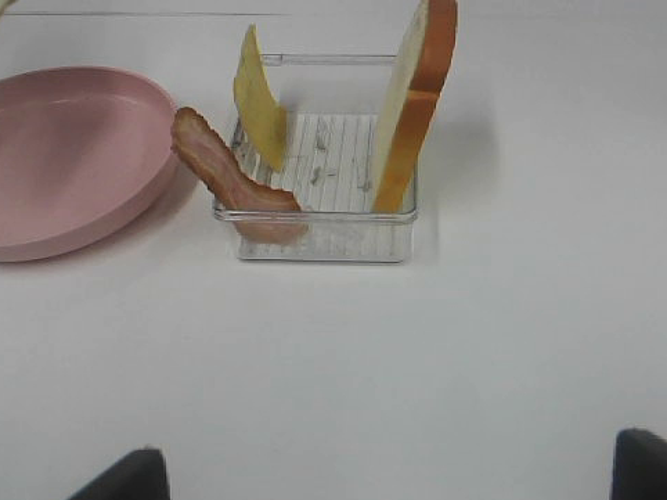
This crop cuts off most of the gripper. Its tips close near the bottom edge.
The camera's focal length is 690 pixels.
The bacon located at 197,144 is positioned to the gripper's left.
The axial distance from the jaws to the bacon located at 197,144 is 340mm.
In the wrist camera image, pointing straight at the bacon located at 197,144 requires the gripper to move up.
